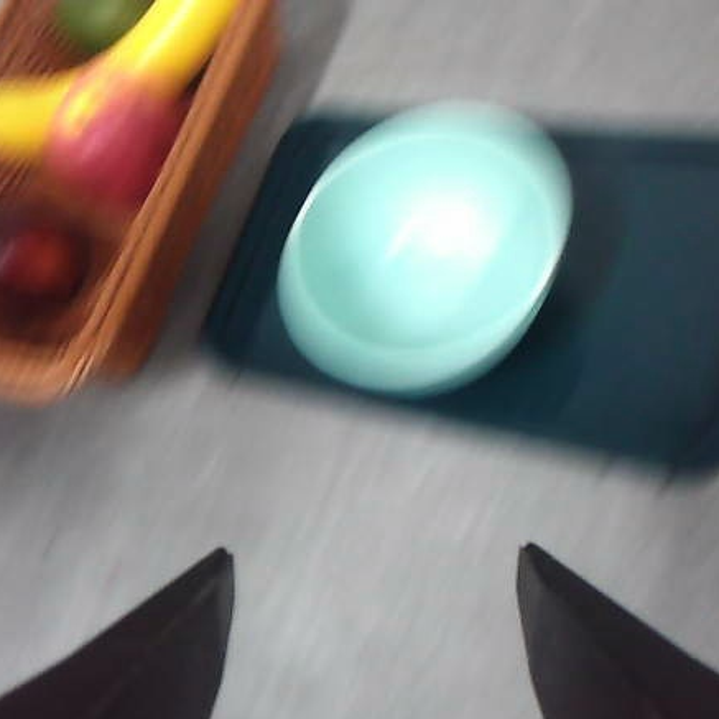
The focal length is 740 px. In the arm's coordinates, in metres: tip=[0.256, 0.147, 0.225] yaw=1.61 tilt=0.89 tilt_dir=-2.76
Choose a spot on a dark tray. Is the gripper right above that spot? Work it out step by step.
Dark tray: pixel (634, 362)
Spot straight below the gripper: (562, 678)
Gap right in the image ~ 0.046 m
Gap up in the image ~ 0.127 m
Image right, in the arm's axes = (cos(yaw), sin(yaw)) = (cos(1.61), sin(1.61)) = (-0.039, 0.999)
Image up, in the arm's axes = (-sin(yaw), cos(yaw)) = (-0.999, -0.039)
Move = gap right * image right + gap up * image up = 0.046 * (-0.039, 0.999) + 0.127 * (-0.999, -0.039) = (-0.129, 0.041) m
New position = tip + move = (0.256, 0.147) + (-0.129, 0.041) = (0.127, 0.188) m
Length of the move = sqrt((-0.129)**2 + 0.041**2) = 0.135 m
Lined up (within 0.02 m)? 0.135 >= 0.02, so no
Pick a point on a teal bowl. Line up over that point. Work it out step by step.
Teal bowl: pixel (426, 239)
Spot straight below the gripper: (562, 678)
Gap right in the image ~ -0.042 m
Gap up in the image ~ 0.206 m
Image right, in the arm's axes = (cos(yaw), sin(yaw)) = (cos(1.61), sin(1.61)) = (-0.039, 0.999)
Image up, in the arm's axes = (-sin(yaw), cos(yaw)) = (-0.999, -0.039)
Move = gap right * image right + gap up * image up = -0.042 * (-0.039, 0.999) + 0.206 * (-0.999, -0.039) = (-0.204, -0.050) m
New position = tip + move = (0.256, 0.147) + (-0.204, -0.050) = (0.052, 0.097) m
Length of the move = sqrt((-0.204)**2 + (-0.050)**2) = 0.210 m
Already lined up (within 0.02 m)? 0.210 >= 0.02, so no
